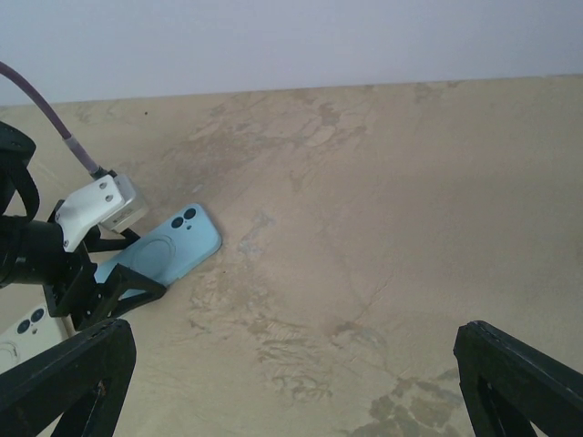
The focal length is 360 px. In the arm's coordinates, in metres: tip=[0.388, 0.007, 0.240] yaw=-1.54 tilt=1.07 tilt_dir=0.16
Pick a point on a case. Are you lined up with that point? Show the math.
Case: pixel (174, 250)
Going straight down, the gripper lands at: (361, 420)
Error right in the image ≈ -0.191 m
Error up in the image ≈ 0.168 m
Image right, in the arm's axes = (cos(yaw), sin(yaw)) = (cos(-1.54), sin(-1.54)) = (0.031, -1.000)
Image up, in the arm's axes = (-sin(yaw), cos(yaw)) = (1.000, 0.031)
Move = error right · image right + error up · image up = -0.191 · (0.031, -1.000) + 0.168 · (1.000, 0.031) = (0.162, 0.196) m
Goal = tip + move = (0.388, 0.007) + (0.162, 0.196) = (0.550, 0.203) m
Distance to move = √(0.162² + 0.196²) = 0.254 m
Lined up (within 0.02 m)? 0.254 ≥ 0.02, so no
